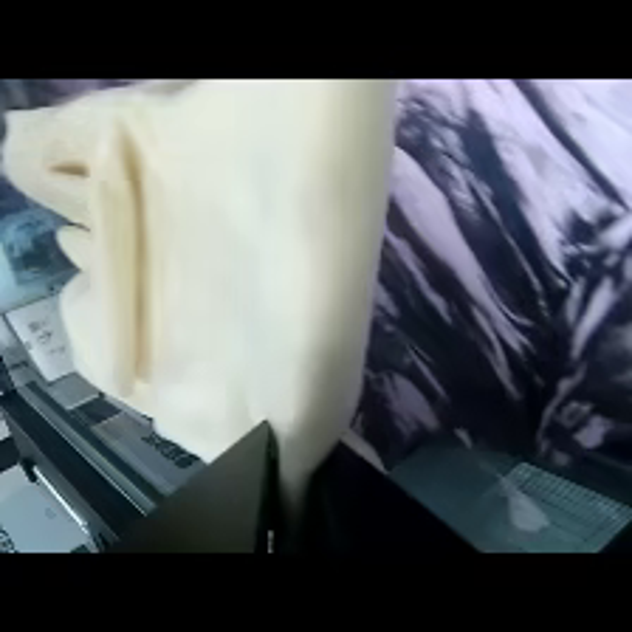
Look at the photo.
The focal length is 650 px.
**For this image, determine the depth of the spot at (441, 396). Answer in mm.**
approximately 235 mm

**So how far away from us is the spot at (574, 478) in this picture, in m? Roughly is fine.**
approximately 0.21 m

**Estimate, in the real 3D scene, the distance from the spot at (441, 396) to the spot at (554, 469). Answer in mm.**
approximately 45 mm

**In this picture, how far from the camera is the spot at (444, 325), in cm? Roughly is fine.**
approximately 22 cm

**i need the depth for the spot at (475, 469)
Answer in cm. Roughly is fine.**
approximately 23 cm

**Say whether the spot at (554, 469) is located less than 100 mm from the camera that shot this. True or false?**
false

